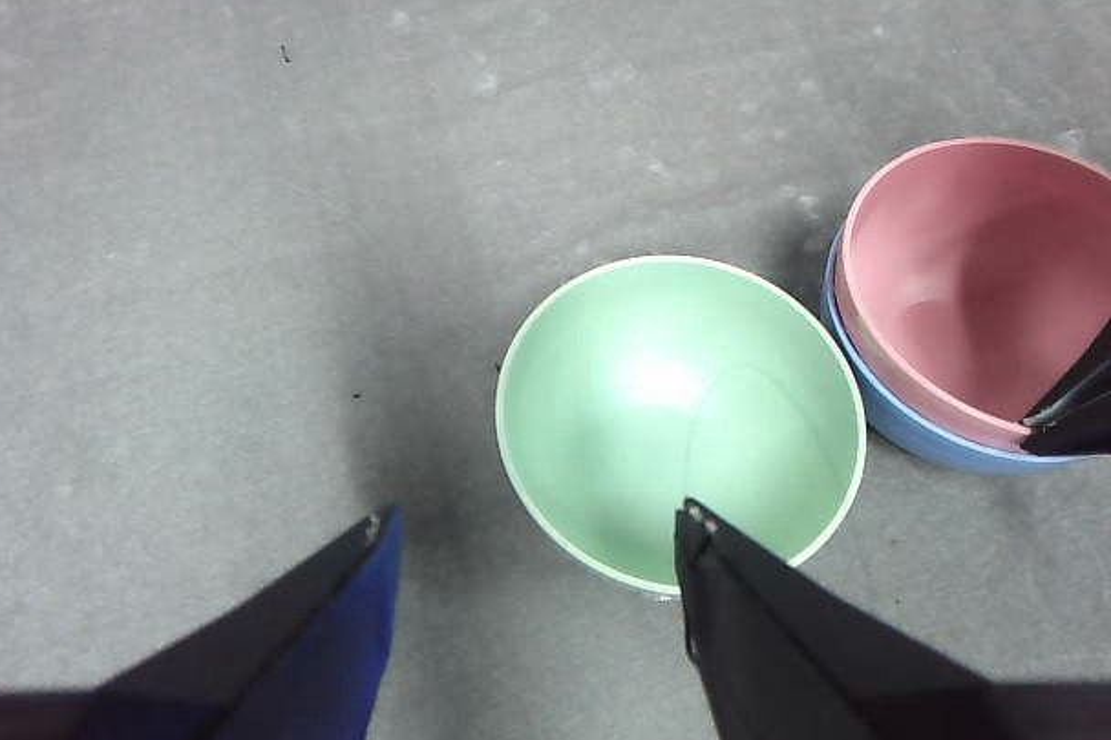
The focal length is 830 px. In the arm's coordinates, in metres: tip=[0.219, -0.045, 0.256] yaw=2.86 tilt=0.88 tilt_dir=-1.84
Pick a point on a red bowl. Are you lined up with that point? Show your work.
Red bowl: pixel (965, 287)
Spot straight below the gripper: (552, 723)
Gap right in the image ≈ 0.213 m
Gap up in the image ≈ 0.202 m
Image right, in the arm's axes = (cos(yaw), sin(yaw)) = (cos(2.86), sin(2.86)) = (-0.961, 0.278)
Image up, in the arm's axes = (-sin(yaw), cos(yaw)) = (-0.278, -0.961)
Move = gap right · image right + gap up · image up = 0.213 · (-0.961, 0.278) + 0.202 · (-0.278, -0.961) = (-0.261, -0.135) m
New position = tip + move = (0.219, -0.045) + (-0.261, -0.135) = (-0.042, -0.180) m
Distance to move = √((-0.261)² + (-0.135)²) = 0.294 m
Lined up (within 0.02 m)? 0.294 ≥ 0.02, so no
